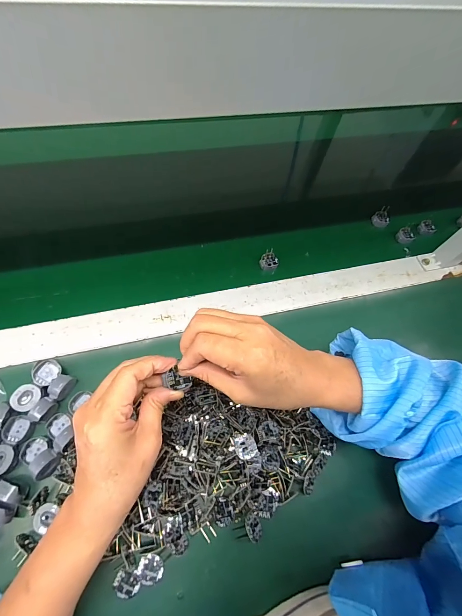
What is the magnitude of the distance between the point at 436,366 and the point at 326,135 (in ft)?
2.050

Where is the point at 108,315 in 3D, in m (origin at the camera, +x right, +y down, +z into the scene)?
(-0.162, 0.010, 0.392)

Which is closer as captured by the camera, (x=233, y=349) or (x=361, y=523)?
(x=233, y=349)

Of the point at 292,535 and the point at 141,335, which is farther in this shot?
the point at 141,335

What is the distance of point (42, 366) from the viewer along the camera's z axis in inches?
13.21

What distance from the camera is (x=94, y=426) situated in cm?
21.3

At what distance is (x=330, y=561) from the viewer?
0.303 meters

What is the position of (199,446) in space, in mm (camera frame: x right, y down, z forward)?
(-33, 147, 316)

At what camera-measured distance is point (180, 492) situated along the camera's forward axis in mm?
308

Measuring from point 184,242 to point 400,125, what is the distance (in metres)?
0.746

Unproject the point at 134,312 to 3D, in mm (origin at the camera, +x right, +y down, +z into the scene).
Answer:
(-128, 6, 398)

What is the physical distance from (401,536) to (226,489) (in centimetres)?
19.0

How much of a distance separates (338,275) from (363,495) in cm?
28.6

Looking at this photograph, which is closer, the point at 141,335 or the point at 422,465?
the point at 422,465

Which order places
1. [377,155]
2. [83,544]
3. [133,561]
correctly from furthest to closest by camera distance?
[377,155] → [133,561] → [83,544]

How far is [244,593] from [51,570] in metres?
0.182

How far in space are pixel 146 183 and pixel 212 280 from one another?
0.362 metres

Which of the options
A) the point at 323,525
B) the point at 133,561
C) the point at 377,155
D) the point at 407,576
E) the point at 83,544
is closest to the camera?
the point at 83,544

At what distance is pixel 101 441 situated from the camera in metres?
0.211

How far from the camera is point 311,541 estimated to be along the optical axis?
12.15 inches

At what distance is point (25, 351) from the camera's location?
362mm

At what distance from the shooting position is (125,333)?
38.3 cm

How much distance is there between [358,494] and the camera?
0.328 meters
